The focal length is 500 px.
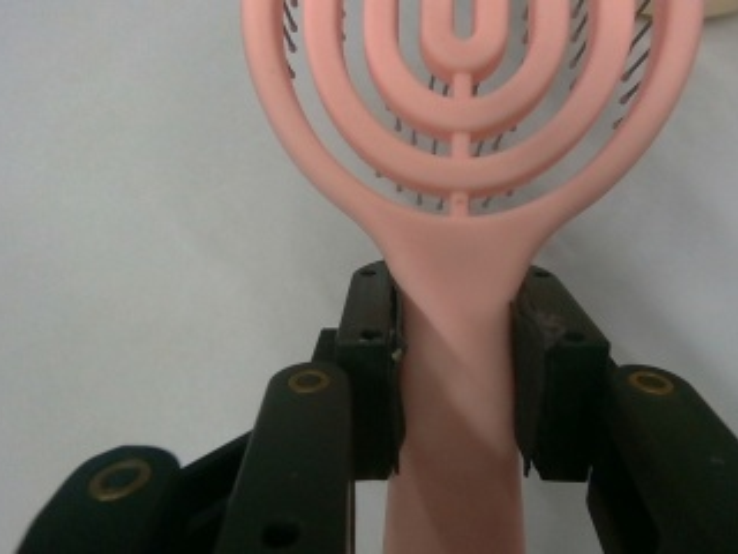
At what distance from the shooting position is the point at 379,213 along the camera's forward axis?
71mm

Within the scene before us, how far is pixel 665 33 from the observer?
0.208 ft

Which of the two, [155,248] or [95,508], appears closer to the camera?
[95,508]

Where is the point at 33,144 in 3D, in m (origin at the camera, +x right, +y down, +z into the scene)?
(-0.117, -0.046, 0.182)

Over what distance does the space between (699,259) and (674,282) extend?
1.1 centimetres

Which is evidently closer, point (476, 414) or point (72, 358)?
point (476, 414)

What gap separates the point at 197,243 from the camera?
16.8 cm

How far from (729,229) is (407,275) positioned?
13.6cm

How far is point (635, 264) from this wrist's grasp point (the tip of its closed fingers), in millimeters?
80

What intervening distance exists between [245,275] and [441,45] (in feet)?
0.367

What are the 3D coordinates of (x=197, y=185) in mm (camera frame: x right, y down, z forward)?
(-57, -31, 173)

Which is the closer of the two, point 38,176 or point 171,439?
point 171,439

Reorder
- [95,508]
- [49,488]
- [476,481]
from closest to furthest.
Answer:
[95,508] → [476,481] → [49,488]

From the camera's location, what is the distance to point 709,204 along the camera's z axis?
0.507 feet

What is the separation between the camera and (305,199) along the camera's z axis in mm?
168

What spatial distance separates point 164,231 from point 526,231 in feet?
0.442

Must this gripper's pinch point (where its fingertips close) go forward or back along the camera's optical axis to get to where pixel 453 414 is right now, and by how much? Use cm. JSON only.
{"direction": "back", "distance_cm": 3.8}

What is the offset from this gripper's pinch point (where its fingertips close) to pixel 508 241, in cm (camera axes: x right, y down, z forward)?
(0.4, -1.1, -4.2)

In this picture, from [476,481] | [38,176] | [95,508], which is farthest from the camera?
[38,176]

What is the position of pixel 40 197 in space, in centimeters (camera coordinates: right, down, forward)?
(-11.1, -2.7, 17.7)

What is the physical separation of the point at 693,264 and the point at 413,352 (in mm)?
123

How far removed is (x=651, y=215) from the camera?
0.155 meters

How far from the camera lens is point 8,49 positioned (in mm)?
192

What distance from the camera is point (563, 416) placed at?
0.207ft

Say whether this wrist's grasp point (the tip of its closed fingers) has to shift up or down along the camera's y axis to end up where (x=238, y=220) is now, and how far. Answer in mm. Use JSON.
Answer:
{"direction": "up", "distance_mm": 25}

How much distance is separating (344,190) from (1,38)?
195mm

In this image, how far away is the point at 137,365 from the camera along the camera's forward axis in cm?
16.1
